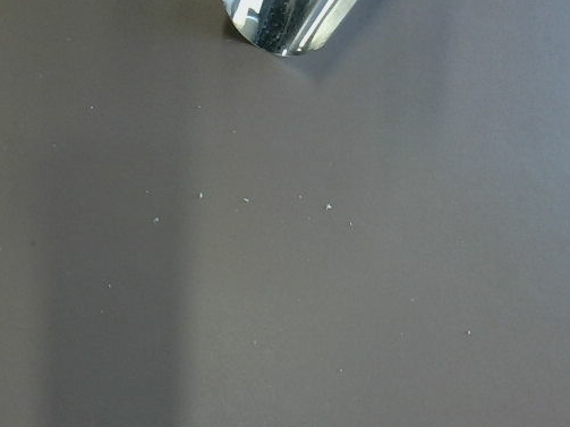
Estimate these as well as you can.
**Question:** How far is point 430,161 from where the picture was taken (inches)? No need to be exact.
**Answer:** 12 inches.

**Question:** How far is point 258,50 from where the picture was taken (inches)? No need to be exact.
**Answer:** 12 inches.

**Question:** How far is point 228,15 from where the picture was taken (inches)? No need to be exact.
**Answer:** 12 inches.

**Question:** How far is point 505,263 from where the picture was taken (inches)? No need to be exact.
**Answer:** 13 inches.

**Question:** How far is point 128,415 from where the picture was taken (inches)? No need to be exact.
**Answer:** 13 inches.

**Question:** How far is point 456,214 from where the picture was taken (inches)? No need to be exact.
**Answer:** 13 inches.

